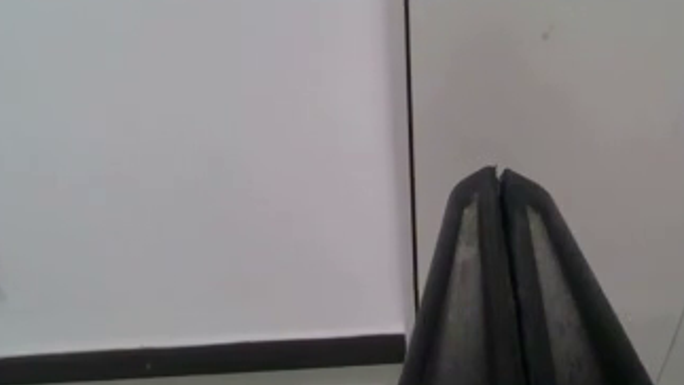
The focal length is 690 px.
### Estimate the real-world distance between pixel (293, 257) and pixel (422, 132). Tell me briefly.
Approximately 58.1 cm.

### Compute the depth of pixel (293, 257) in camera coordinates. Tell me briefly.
Close to 102.8 cm.

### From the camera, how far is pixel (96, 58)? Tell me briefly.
Pixel (96, 58) sits about 81.9 cm away.

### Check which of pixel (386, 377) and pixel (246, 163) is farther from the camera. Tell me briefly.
Looks like pixel (386, 377).

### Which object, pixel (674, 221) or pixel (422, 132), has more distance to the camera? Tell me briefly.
Pixel (674, 221) is further away.

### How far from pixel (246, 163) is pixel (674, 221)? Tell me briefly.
53.8 cm

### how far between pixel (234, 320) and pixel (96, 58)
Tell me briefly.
I get 47.7 cm.

